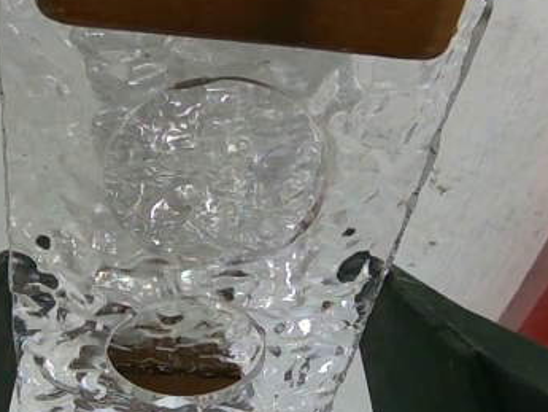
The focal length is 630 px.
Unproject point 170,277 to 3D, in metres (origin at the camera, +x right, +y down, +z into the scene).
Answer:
(-0.019, 0.013, 0.115)

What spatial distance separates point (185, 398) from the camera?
0.137 m

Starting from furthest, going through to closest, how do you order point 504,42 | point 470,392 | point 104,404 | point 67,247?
1. point 504,42
2. point 104,404
3. point 67,247
4. point 470,392

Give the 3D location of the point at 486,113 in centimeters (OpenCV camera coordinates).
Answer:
(6.4, -2.8, 19.6)

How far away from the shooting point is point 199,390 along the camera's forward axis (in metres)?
0.136

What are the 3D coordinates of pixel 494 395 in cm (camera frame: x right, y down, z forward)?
(2.7, 2.3, 8.2)

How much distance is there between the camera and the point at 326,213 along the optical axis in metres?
0.111

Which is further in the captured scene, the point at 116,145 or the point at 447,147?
the point at 447,147

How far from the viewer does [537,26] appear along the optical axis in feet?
0.592

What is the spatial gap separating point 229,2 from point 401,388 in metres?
0.076

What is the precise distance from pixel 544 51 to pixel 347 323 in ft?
0.354

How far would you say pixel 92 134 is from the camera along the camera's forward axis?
95 mm

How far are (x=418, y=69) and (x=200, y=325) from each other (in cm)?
6.3

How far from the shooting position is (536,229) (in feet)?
0.746

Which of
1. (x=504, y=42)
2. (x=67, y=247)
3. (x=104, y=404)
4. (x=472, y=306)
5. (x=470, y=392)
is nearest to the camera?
(x=470, y=392)

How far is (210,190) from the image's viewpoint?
104mm

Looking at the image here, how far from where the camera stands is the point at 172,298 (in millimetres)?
118

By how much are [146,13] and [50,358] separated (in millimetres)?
81

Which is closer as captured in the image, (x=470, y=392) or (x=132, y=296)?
(x=470, y=392)

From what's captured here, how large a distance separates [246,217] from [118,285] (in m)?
0.028

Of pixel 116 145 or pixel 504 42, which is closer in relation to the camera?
pixel 116 145

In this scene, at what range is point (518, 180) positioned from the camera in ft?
0.700

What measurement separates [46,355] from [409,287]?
0.073m
